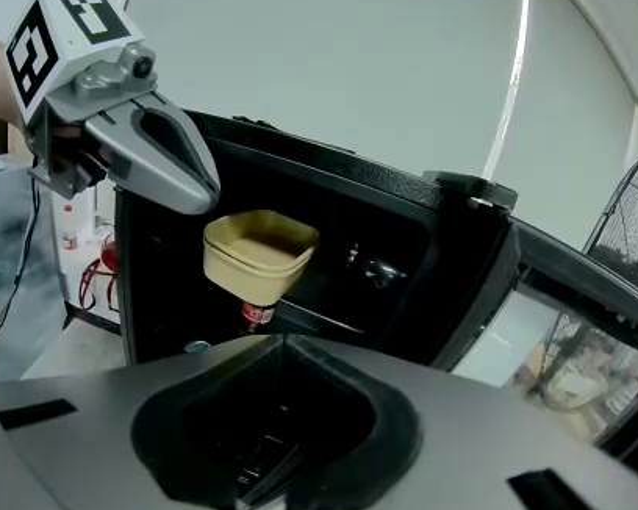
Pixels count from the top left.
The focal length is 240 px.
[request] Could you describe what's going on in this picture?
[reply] A wrist or hand-held camera looks past a gripper towards an open black compartment with a tub and a few other items in it. Another gripper carrying black-and-white markers reaches in from the upper left. A plain pale wall rises behind, with some floor and clutter visible at the sides.
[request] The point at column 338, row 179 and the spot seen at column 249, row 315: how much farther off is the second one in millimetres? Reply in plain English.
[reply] The spot seen at column 249, row 315 sits deeper in the scene than the point at column 338, row 179, by 218 millimetres.
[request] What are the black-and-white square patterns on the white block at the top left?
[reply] Fiducial markers
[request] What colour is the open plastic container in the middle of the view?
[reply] The open container is a pale yellow.
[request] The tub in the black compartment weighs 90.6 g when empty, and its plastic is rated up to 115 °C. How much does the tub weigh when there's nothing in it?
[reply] It weighs 90.6 g when empty.
